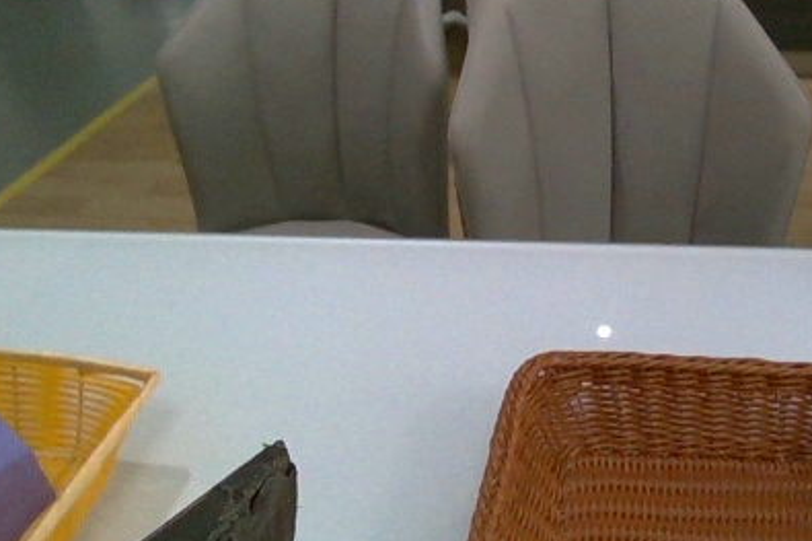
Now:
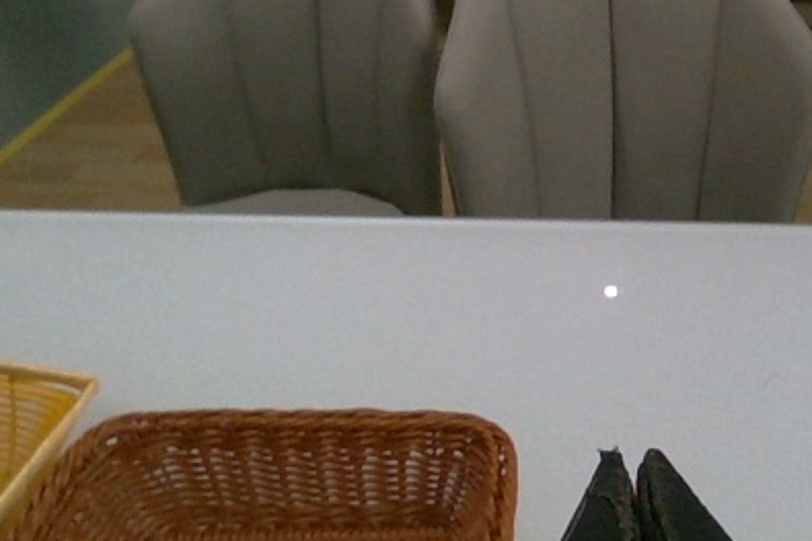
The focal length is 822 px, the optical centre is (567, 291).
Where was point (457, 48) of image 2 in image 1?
[469, 87]
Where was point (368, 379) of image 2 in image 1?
[395, 383]
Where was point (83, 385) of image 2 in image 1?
[146, 378]
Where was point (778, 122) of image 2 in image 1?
[766, 158]
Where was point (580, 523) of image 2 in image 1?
on the gripper
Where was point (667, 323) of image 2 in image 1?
[666, 336]
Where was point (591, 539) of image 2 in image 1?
on the gripper
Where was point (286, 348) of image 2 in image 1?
[317, 356]
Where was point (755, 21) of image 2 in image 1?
[744, 65]
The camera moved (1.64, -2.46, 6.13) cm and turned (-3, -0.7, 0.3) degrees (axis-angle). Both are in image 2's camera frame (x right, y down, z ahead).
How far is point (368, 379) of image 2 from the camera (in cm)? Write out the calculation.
In image 1: (395, 383)
Lens distortion: small
Corrected for the turn = (395, 383) rotated by (3, 0.7, -0.3) degrees = (407, 340)
Disparity in x = 407 - 368 = 39 px
Pixels from centre = 407 - 567 = -160 px
Depth = (focal length · move right - pixels from centre · move ahead) / disparity = (822 · 1.64 - (-160) · 6.13) / 39 = (1348.08 - (-980.8)) / 39 = 2328.88 / 39 = 59.7 cm
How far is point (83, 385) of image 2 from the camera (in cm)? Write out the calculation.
In image 1: (146, 378)
Lens distortion: small
Corrected for the turn = (146, 378) rotated by (3, 0.7, -0.3) degrees = (161, 336)
Disparity in x = 161 - 83 = 78 px
Pixels from centre = 161 - 567 = -406 px
Depth = (focal length · move right - pixels from centre · move ahead) / disparity = (822 · 1.64 - (-406) · 6.13) / 78 = (1348.08 - (-2488.78)) / 78 = 3836.86 / 78 = 49.2 cm
